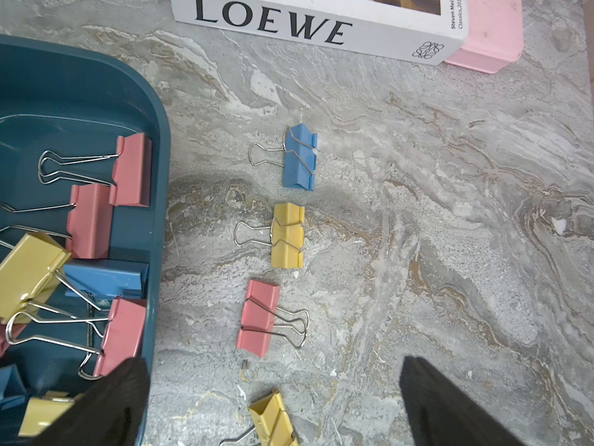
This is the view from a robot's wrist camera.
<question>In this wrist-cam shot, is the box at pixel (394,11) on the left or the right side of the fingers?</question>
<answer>Right.</answer>
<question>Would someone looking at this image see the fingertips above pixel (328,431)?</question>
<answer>Yes.</answer>
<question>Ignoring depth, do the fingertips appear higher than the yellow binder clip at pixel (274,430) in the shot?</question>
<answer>Yes.</answer>
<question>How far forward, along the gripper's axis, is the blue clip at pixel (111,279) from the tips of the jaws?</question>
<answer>9.4 centimeters.</answer>
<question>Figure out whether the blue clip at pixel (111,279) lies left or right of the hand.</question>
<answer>Left.</answer>
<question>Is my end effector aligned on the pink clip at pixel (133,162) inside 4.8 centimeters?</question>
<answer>No.</answer>
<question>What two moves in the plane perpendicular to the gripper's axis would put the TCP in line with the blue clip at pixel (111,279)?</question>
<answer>Left: 11.9 centimeters; down: 4.0 centimeters.</answer>
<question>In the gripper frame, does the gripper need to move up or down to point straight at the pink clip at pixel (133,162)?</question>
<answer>Up.</answer>
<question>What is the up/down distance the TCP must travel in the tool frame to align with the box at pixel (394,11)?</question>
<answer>Up: 12.7 centimeters.</answer>
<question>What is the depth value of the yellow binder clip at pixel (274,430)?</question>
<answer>21.4 centimeters.</answer>
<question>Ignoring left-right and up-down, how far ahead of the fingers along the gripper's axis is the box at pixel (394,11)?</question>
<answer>23.9 centimeters.</answer>
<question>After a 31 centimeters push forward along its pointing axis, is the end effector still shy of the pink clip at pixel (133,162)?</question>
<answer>No.</answer>
